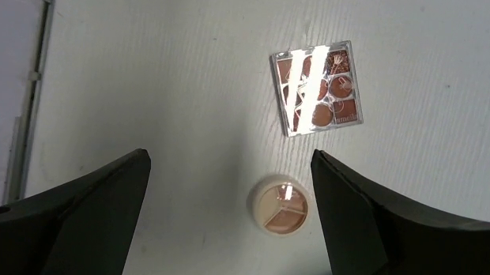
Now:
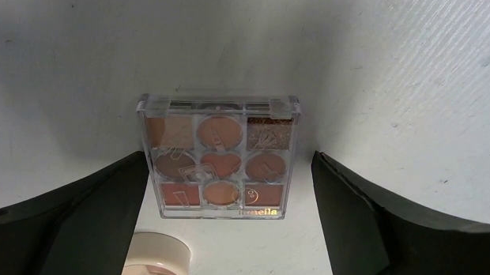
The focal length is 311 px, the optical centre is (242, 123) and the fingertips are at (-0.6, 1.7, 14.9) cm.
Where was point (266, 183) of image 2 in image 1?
[345, 99]
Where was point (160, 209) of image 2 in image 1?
[286, 133]
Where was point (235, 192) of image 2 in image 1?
[329, 111]
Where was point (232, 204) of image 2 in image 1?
[330, 123]
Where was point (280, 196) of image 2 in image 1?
[355, 107]
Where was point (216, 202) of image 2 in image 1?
[320, 125]
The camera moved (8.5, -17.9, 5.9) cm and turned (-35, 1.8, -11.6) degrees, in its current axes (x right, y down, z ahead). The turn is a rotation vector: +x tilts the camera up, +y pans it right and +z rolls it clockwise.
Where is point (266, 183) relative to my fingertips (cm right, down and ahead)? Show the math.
Same point in image 1: (345, 99)
Lens distortion: small
Without the rotation = (345, 99) rotated by (35, -1.8, 11.6) degrees = (385, -99)
Disparity in y = -99 − 183 = -282 px
Pixels from centre = -99 − 123 = -222 px
Depth = (focal length × move down − pixels from centre × move ahead) / disparity = (311 × (-17.9) − (-222) × 5.9) / (-282) = (-5566.9 − (-1309.8)) / (-282) = -4257.1 / (-282) = 15.1 cm
Right of the camera = (x − centre x) × depth / focal length = (266 − 242) × 15.1 / 311 = 1.2 cm
Down from the camera = (y − centre y) × depth / focal length = (183 − 123) × 15.1 / 311 = 2.9 cm
From the fingertips = (right, down, depth) − fingertips = (1.2, 2.9, 15.1) − (-0.6, 1.7, 14.9) = (1.8, 1.2, 0.2) cm
Between the fingers? yes
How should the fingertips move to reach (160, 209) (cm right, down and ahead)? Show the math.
Same point in image 1: (286, 133)
Lens distortion: small
Without the rotation = (286, 133) rotated by (35, -1.8, 11.6) degrees = (302, -68)
Disparity in y = -68 − 209 = -277 px
Pixels from centre = -68 − 123 = -191 px
Depth = (focal length × move down − pixels from centre × move ahead) / disparity = (311 × (-17.9) − (-191) × 5.9) / (-277) = (-5566.9 − (-1126.9)) / (-277) = -4440 / (-277) = 16.0 cm
Right of the camera = (x − centre x) × depth / focal length = (160 − 242) × 16.0 / 311 = -4.2 cm
Down from the camera = (y − centre y) × depth / focal length = (209 − 123) × 16.0 / 311 = 4.4 cm
From the fingertips = (right, down, depth) − fingertips = (-4.2, 4.4, 16.0) − (-0.6, 1.7, 14.9) = (-3.6, 2.7, 1.1) cm
Between the fingers? no
